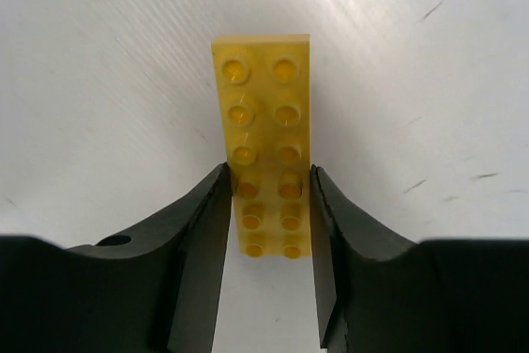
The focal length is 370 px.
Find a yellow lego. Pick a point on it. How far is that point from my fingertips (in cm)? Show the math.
Where the fingertips would meet: at (271, 174), depth ~ 14.9 cm
Yellow lego: at (263, 71), depth ~ 12.3 cm
Forward = object depth - fingertip depth = 12.3 - 14.9 = -2.6 cm
Right of the fingertips ~ -0.2 cm
Down from the fingertips ~ -3.7 cm
Distance = sqrt(forward**2 + right**2 + down**2) = sqrt((-2.6)**2 + (-0.2)**2 + (-3.7)**2) = 4.5 cm
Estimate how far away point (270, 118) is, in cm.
13.2
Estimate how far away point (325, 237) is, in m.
0.092
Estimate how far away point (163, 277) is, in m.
0.065
